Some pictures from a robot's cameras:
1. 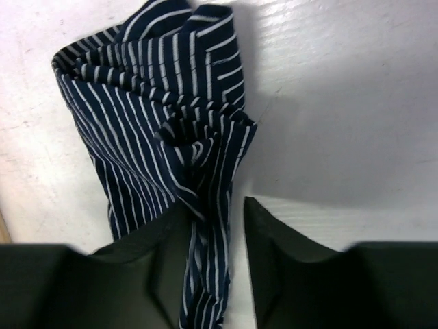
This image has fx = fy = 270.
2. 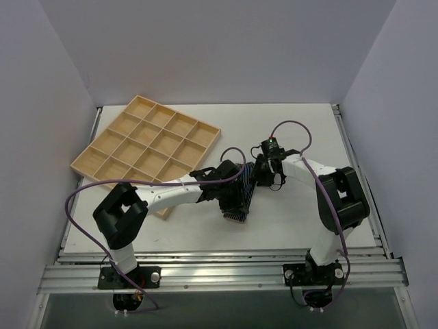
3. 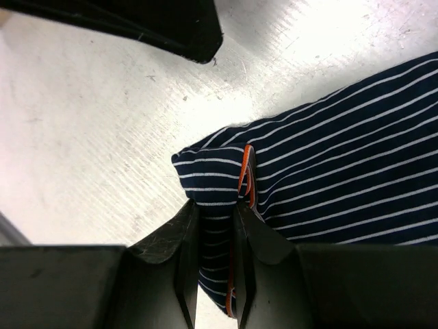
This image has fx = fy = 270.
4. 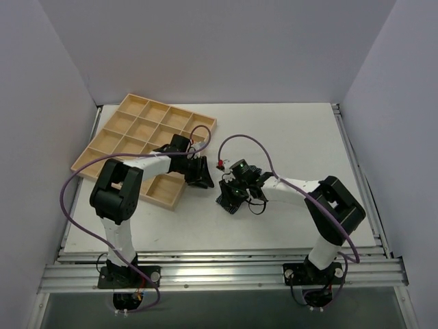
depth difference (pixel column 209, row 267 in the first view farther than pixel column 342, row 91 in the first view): 5 centimetres
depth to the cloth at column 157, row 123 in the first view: 13 centimetres
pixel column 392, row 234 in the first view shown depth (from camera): 14 centimetres
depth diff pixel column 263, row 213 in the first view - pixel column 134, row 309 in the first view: 5 centimetres
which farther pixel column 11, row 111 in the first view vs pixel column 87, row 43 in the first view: pixel column 11, row 111 in the first view
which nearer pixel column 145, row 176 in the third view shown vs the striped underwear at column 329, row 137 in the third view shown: the striped underwear at column 329, row 137 in the third view shown
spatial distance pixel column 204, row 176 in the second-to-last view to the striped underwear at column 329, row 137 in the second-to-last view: 6 centimetres
